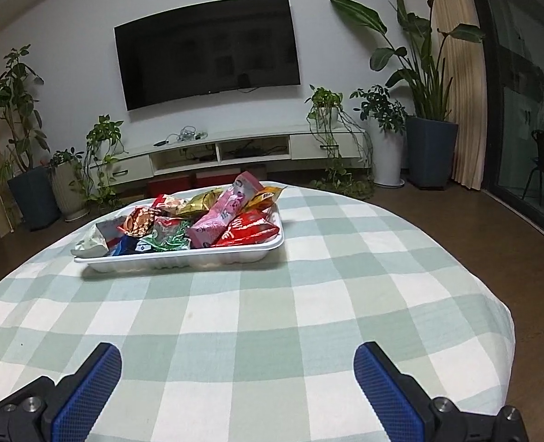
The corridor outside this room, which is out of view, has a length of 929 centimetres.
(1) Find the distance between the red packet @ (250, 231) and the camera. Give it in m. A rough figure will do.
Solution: 0.3
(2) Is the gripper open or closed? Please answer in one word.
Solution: Open
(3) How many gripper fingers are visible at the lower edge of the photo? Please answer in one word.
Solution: Two
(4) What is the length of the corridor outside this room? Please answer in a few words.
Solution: 929 centimetres
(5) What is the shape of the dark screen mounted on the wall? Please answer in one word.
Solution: Rectangular
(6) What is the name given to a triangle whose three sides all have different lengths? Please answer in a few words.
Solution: A scalene triangle
